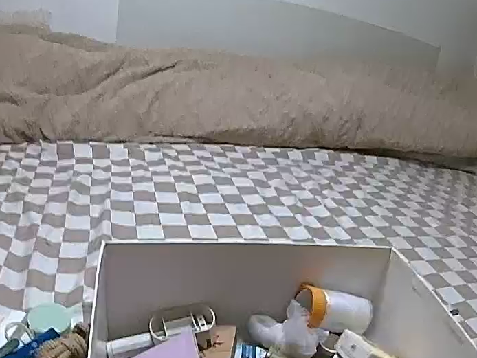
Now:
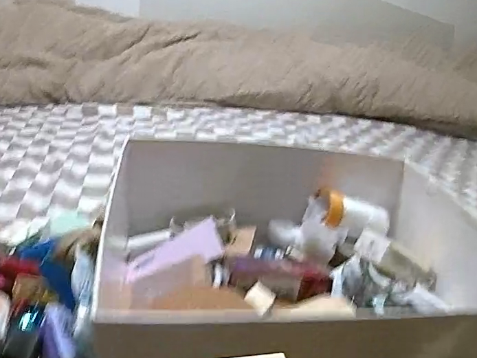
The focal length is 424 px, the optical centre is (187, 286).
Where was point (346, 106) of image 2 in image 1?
[328, 140]
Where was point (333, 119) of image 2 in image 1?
[314, 154]
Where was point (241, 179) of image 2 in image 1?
[222, 278]
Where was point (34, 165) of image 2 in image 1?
[9, 229]
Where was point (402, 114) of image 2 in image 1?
[386, 147]
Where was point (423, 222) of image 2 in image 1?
[406, 316]
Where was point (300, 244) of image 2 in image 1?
[281, 346]
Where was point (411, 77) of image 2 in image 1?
[395, 107]
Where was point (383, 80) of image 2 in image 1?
[368, 111]
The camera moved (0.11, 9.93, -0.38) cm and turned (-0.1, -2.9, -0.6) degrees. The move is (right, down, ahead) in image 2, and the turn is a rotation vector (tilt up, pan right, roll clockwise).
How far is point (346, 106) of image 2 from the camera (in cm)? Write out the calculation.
In image 1: (328, 140)
Lens distortion: too large to triangulate
Depth ≈ 99.8 cm
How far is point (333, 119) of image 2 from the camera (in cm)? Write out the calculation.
In image 1: (314, 154)
Lens distortion: too large to triangulate
Depth ≈ 99.1 cm
